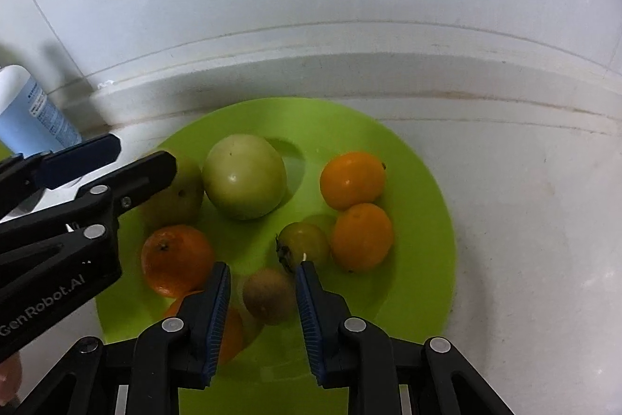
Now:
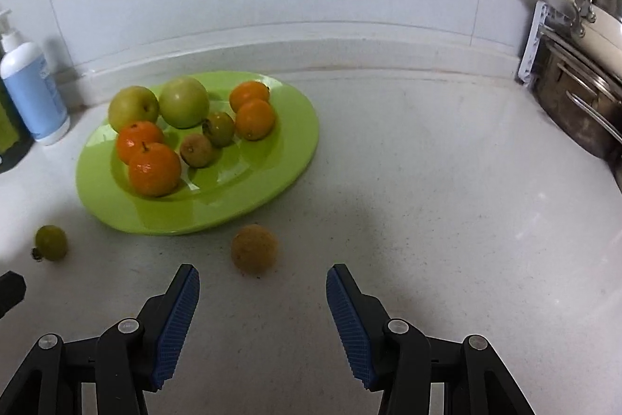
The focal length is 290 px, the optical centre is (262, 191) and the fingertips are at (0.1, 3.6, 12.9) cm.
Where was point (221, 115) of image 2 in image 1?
[307, 227]
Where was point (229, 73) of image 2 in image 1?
[313, 103]
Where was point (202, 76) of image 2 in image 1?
[271, 105]
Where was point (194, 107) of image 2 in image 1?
[260, 192]
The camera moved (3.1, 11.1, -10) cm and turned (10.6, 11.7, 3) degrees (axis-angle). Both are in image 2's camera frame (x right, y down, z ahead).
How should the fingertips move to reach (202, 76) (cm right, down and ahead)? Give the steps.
Same point in image 1: (271, 105)
Lens distortion: too large to triangulate
Estimated depth ≈ 31.4 cm
Right of the camera ≈ -6.9 cm
Down from the camera ≈ -13.3 cm
Offset = (right, down, depth) − fingertips = (-6.9, -13.3, 31.4) − (0.1, 3.6, 12.9) = (-7.0, -16.9, 18.5) cm
Between the fingers? no
